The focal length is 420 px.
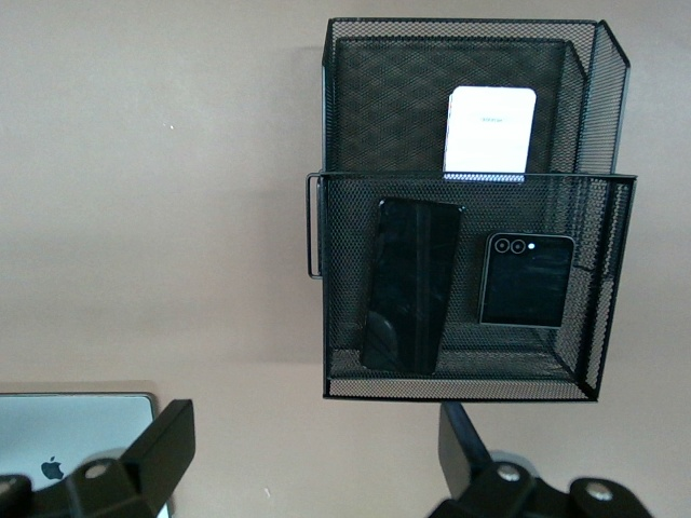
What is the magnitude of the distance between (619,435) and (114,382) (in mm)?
669

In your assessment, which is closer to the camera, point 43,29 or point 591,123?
point 591,123

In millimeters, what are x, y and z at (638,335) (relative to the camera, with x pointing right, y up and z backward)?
(359, -92, -511)

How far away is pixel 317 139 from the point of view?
0.47 metres

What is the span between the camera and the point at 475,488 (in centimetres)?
10.1

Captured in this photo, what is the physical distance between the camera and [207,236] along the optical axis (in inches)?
19.54

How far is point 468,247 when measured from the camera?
14.42 inches

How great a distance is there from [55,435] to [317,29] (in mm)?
621

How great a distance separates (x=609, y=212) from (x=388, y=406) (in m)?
0.35

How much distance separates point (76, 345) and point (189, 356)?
149 millimetres

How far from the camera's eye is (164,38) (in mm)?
444

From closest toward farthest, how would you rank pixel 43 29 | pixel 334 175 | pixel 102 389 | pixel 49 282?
pixel 334 175
pixel 43 29
pixel 49 282
pixel 102 389

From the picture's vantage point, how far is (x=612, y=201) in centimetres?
34.4

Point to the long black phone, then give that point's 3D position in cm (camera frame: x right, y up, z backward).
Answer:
(410, 283), at (5.4, -1.9, -36.2)

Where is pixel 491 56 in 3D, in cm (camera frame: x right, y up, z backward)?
(15.2, 21.6, -43.9)

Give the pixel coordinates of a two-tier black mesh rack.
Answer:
[464, 206]

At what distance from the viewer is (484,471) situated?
0.11m

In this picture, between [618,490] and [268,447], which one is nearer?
[618,490]

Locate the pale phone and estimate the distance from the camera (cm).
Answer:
(488, 132), 37.8 cm

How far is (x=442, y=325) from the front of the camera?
37.0 cm
